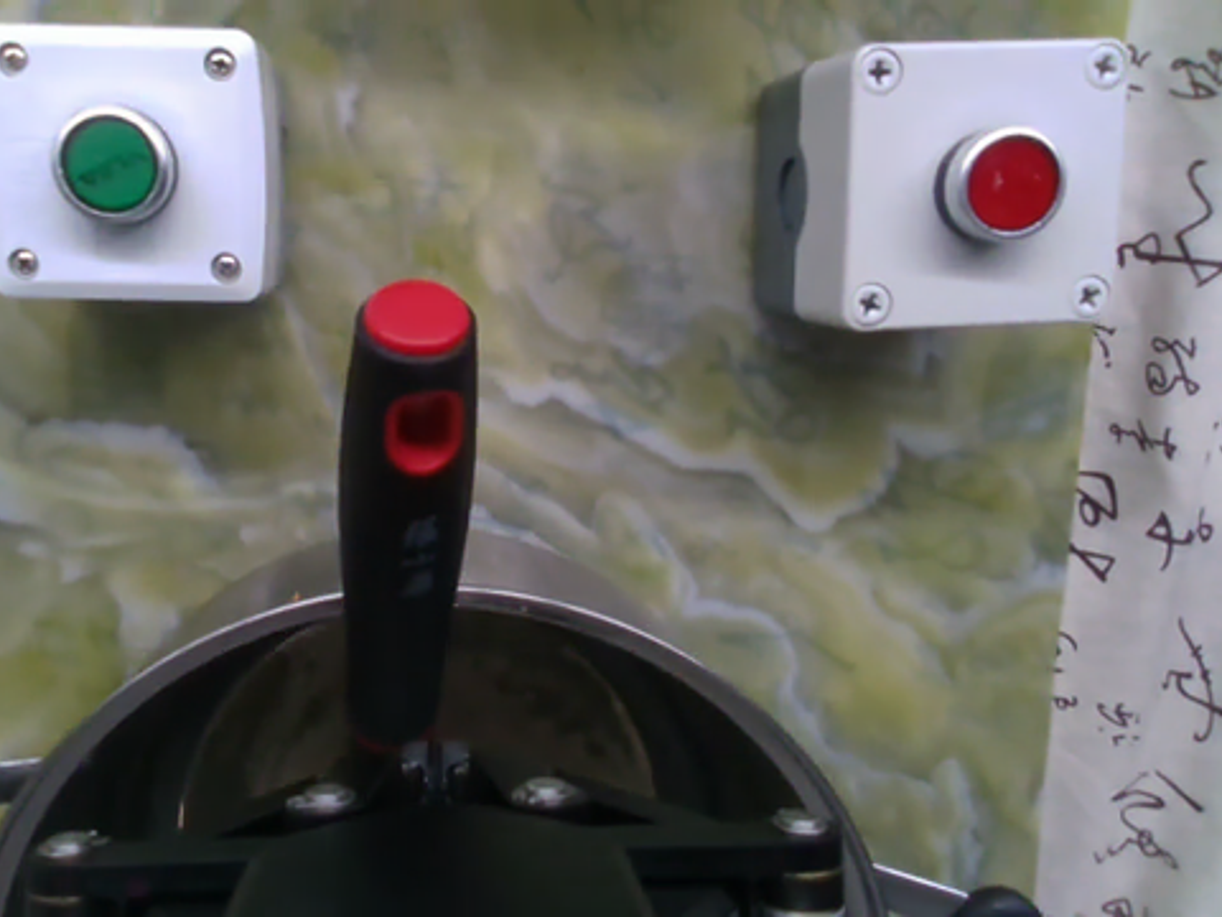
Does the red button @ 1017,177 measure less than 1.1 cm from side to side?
No.

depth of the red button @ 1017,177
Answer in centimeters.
Estimated at 29.1 cm.

